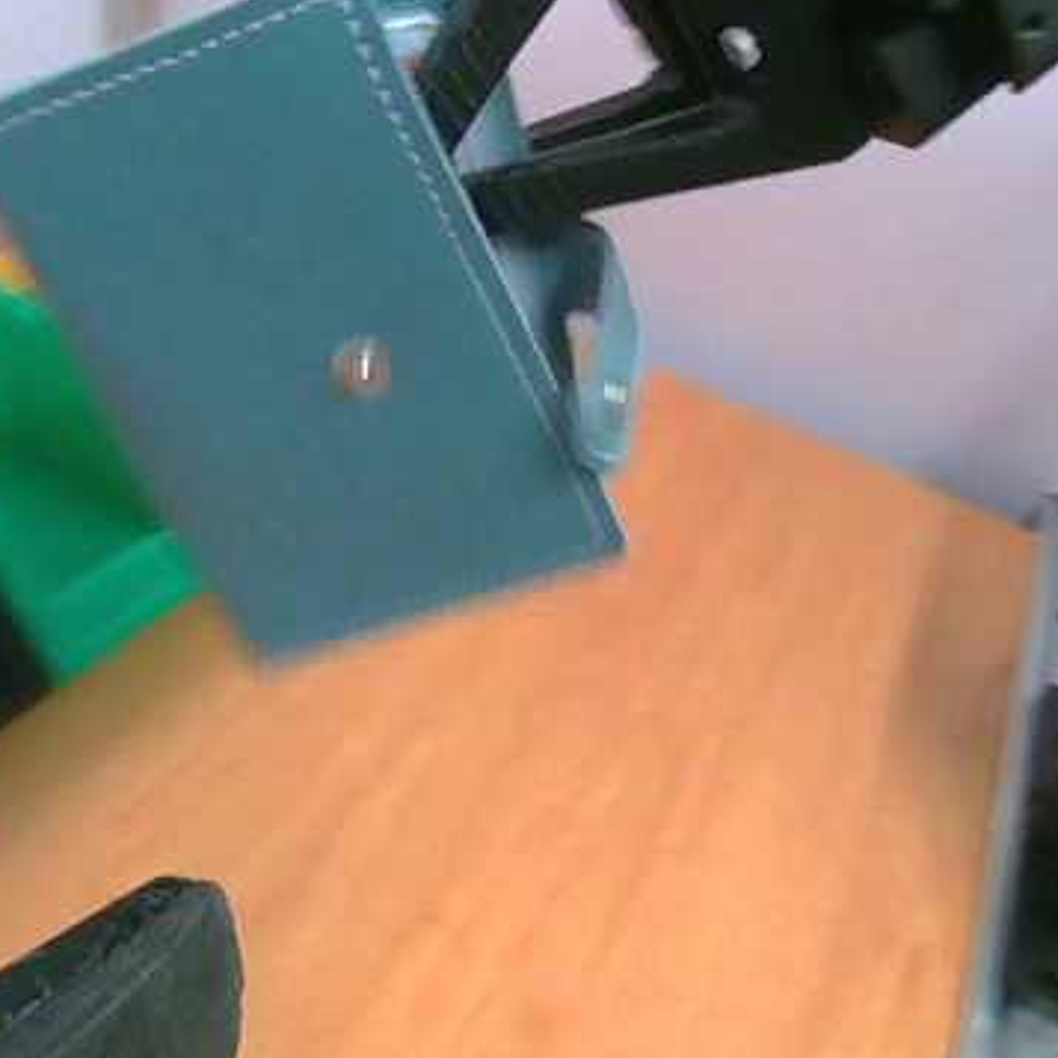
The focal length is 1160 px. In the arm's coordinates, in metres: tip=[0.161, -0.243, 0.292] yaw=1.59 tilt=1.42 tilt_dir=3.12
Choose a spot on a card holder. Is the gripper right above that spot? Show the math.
Card holder: at (363, 434)
Where the gripper would land: below the image
Gap right in the image ≈ -0.047 m
Gap up in the image ≈ 0.101 m
Image right, in the arm's axes = (cos(yaw), sin(yaw)) = (cos(1.59), sin(1.59)) = (-0.019, 1.000)
Image up, in the arm's axes = (-sin(yaw), cos(yaw)) = (-1.000, -0.019)
Move = gap right * image right + gap up * image up = -0.047 * (-0.019, 1.000) + 0.101 * (-1.000, -0.019) = (-0.100, -0.049) m
New position = tip + move = (0.161, -0.243) + (-0.100, -0.049) = (0.061, -0.292) m
Length of the move = sqrt((-0.100)^2 + (-0.049)^2) = 0.111 m
Lined up (within 0.02 m)? 0.111 >= 0.02, so no
